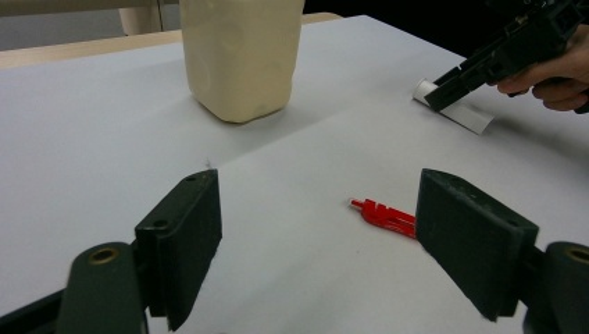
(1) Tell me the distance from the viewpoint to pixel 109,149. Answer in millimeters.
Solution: The depth of pixel 109,149 is 239 mm.
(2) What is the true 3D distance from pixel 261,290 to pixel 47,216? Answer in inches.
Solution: The 3D distance between pixel 261,290 and pixel 47,216 comes to 5.6 in.
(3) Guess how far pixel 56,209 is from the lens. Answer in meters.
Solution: The z-distance from the camera to pixel 56,209 is 0.192 m.
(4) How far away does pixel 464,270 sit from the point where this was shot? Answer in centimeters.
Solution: The depth of pixel 464,270 is 8.1 cm.
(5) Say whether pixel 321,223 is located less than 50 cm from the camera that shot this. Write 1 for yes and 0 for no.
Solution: 1
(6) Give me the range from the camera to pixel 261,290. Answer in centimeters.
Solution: From the lens, pixel 261,290 is about 17.3 cm away.
